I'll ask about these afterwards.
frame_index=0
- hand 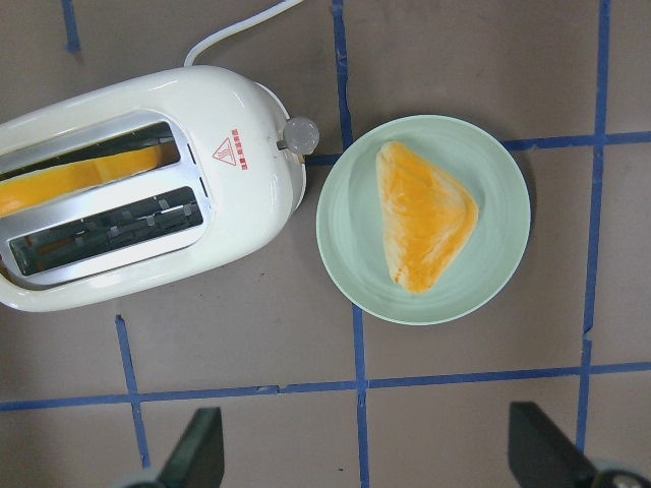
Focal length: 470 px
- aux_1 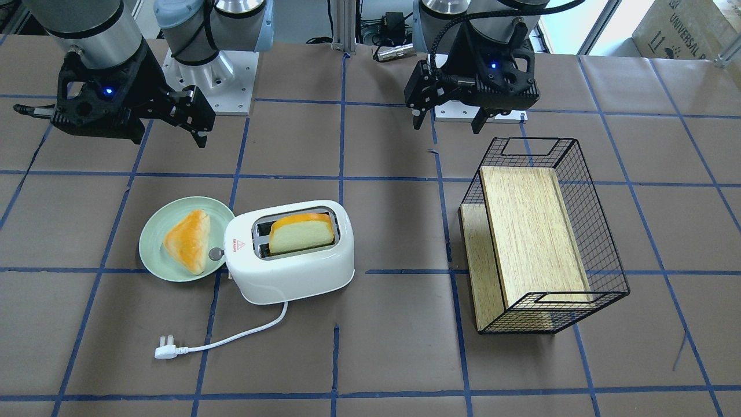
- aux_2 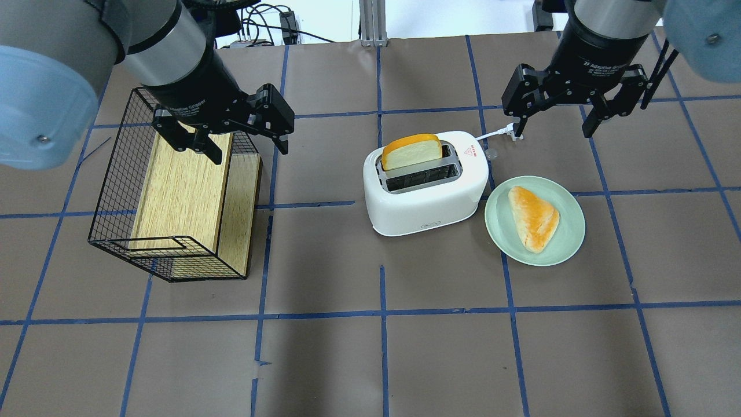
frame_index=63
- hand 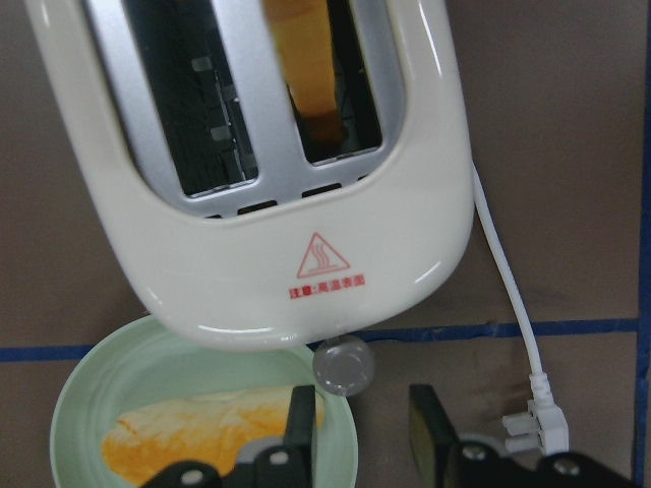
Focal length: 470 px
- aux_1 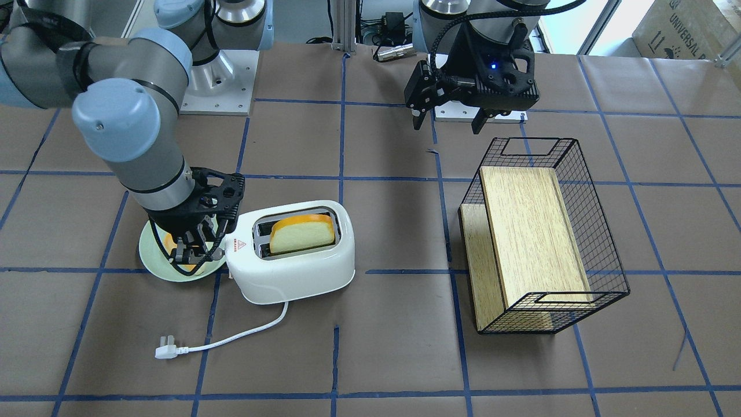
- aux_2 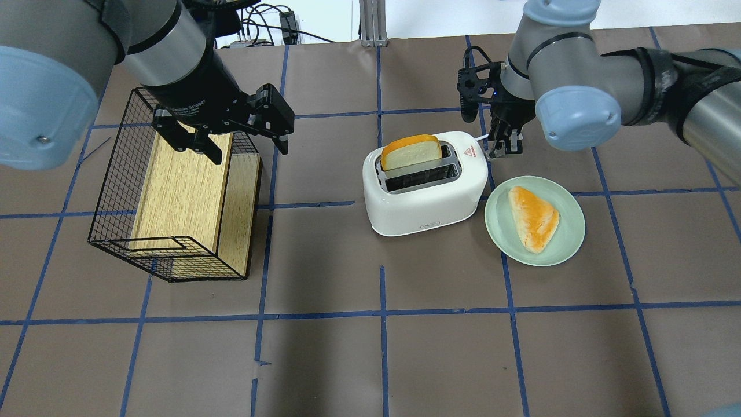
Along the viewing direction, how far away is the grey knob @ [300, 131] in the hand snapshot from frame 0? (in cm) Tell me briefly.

About 31 cm from the camera.

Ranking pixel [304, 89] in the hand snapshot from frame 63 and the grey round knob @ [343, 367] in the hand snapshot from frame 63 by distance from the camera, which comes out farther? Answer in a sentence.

I'd go with the grey round knob @ [343, 367] in the hand snapshot from frame 63.

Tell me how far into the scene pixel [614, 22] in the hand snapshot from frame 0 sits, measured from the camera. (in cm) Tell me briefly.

42 cm or so.

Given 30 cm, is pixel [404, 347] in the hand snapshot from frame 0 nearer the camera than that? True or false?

false

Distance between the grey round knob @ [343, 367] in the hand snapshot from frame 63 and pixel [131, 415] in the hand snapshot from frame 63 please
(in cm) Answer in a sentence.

That's roughly 18 cm.

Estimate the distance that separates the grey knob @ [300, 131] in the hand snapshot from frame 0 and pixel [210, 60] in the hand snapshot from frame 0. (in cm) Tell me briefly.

Estimated: 18 cm.

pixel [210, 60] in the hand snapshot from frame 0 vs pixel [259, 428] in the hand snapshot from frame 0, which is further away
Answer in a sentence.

Pixel [259, 428] in the hand snapshot from frame 0 is further away.

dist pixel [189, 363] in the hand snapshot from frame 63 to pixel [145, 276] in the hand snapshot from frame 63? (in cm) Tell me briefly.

Looks like 17 cm.

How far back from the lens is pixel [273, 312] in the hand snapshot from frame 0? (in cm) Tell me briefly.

Estimated at 48 cm.

